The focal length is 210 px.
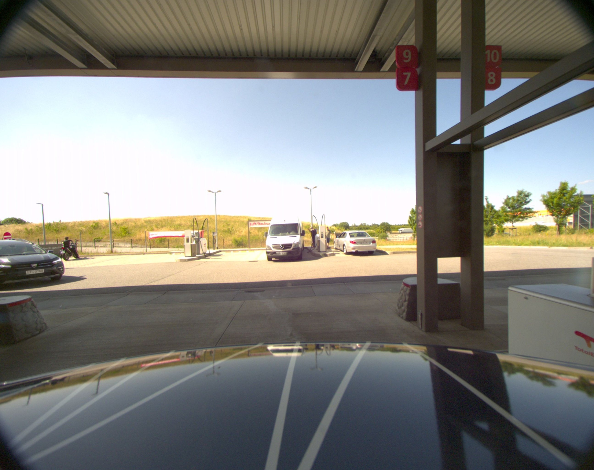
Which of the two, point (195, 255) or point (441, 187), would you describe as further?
point (195, 255)

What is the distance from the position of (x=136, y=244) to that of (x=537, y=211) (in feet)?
178

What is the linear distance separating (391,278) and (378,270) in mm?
1407

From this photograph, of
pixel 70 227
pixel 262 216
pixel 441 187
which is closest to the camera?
pixel 441 187

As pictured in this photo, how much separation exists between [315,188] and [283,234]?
24.1 ft

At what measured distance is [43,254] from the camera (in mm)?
8152

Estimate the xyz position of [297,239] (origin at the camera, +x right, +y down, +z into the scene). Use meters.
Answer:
(-0.04, 0.14, 11.37)

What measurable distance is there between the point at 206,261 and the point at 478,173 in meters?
12.8

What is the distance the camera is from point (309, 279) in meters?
7.31

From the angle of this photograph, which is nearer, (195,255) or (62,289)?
(62,289)

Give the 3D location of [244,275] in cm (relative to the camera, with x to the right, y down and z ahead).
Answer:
(-225, 157, 871)

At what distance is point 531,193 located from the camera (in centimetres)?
2471

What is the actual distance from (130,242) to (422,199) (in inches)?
1803

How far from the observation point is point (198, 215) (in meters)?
59.1

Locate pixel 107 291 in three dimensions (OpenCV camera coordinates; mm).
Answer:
(-6020, 1699, 6596)

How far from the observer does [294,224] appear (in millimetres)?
12239

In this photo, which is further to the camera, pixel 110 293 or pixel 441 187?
pixel 110 293

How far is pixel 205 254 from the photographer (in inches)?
580

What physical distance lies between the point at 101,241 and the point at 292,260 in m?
40.0

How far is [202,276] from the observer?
27.3ft

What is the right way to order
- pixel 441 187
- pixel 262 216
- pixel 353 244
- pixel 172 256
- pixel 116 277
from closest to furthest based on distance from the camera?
pixel 441 187 < pixel 116 277 < pixel 353 244 < pixel 172 256 < pixel 262 216

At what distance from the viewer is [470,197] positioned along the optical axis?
295 centimetres

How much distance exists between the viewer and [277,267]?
1030 centimetres
